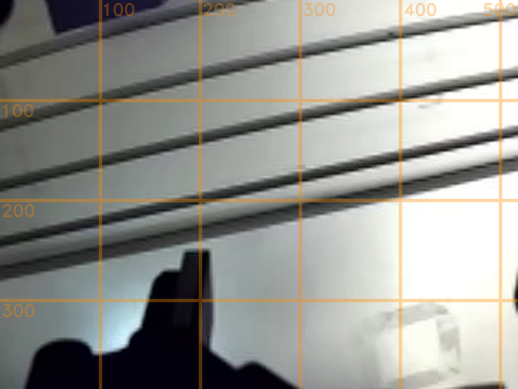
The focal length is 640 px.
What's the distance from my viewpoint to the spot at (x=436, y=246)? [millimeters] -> Around 532 millimetres.
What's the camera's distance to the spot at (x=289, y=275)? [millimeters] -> That's 537 millimetres.
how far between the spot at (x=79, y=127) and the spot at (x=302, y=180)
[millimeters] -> ~186 millimetres
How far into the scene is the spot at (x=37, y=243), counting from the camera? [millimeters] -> Estimated at 532 millimetres.
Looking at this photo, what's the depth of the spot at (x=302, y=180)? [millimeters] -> Depth: 520 millimetres.
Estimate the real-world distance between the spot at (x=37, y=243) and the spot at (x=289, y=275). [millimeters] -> 220 millimetres
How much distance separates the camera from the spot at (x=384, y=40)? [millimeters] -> 479 millimetres or so.
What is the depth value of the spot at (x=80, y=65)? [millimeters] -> I'd estimate 476 millimetres.
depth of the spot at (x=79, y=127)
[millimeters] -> Depth: 494 millimetres.
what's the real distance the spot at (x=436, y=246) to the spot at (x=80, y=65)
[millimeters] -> That's roughly 329 millimetres.
